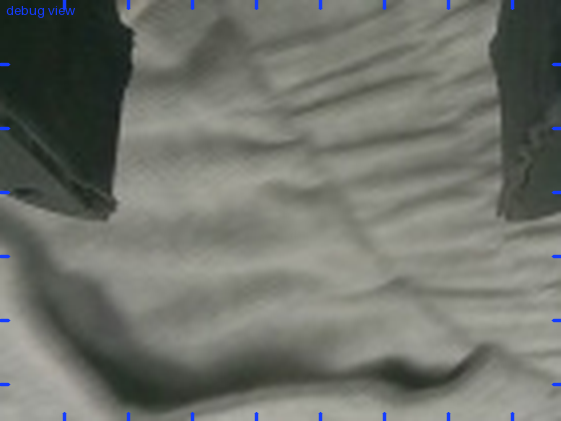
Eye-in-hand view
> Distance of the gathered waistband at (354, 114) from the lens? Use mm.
138 mm or so.
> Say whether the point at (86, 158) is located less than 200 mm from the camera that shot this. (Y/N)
Y
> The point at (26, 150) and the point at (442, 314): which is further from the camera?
The point at (442, 314) is the more distant one.
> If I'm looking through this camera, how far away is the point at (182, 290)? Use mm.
The point at (182, 290) sits about 178 mm away.
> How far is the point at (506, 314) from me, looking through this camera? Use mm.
Roughly 165 mm.
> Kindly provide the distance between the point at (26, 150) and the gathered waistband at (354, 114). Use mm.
Roughly 64 mm.
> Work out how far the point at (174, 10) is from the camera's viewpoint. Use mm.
The depth is 125 mm.
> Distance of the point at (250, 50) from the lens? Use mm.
About 132 mm.
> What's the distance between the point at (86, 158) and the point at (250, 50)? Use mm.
~45 mm
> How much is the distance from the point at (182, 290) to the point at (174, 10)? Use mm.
About 69 mm apart.
